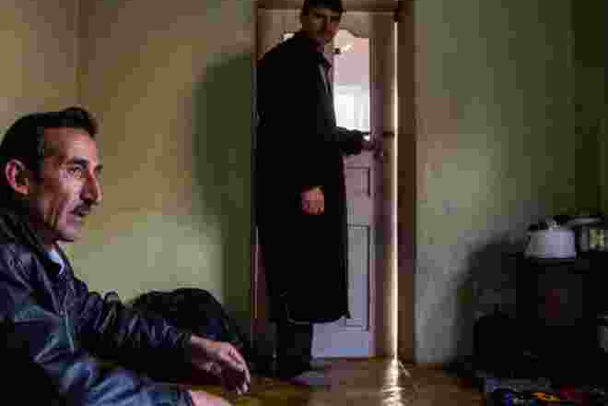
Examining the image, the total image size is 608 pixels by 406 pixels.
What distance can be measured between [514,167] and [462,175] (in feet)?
1.06

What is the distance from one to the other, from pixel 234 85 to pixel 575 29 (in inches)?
81.5

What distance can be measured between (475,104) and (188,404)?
279cm

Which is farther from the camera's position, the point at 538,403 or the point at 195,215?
the point at 195,215

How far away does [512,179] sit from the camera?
3.40 m

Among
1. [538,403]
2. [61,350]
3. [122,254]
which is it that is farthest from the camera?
[122,254]

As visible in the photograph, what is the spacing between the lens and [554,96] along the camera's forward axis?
135 inches

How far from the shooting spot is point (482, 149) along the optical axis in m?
3.37

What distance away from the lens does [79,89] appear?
10.3 feet

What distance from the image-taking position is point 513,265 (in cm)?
337

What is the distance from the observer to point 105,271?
123 inches

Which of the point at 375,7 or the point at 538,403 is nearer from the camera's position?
the point at 538,403

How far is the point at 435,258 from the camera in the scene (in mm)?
3297

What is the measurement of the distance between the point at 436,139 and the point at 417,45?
0.56m

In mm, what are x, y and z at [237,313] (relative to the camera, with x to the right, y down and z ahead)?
(-385, 628, 3197)

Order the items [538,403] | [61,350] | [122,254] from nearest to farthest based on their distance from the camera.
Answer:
[61,350], [538,403], [122,254]

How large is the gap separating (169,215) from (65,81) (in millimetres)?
921

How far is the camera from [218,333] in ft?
9.41

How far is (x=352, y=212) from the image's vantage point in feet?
11.1

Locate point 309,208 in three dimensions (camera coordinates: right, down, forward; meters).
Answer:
(0.03, 0.03, 2.66)

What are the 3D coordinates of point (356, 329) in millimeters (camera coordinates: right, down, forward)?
(309, 751, 3374)

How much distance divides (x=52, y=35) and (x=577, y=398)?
2.97 meters

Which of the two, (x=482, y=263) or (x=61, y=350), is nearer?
(x=61, y=350)
